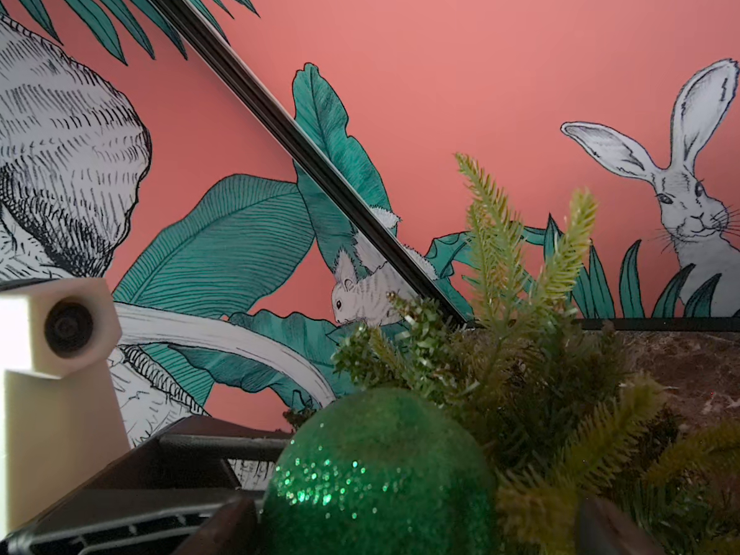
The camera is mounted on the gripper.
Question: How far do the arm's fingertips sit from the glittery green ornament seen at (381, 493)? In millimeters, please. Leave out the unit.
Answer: 12

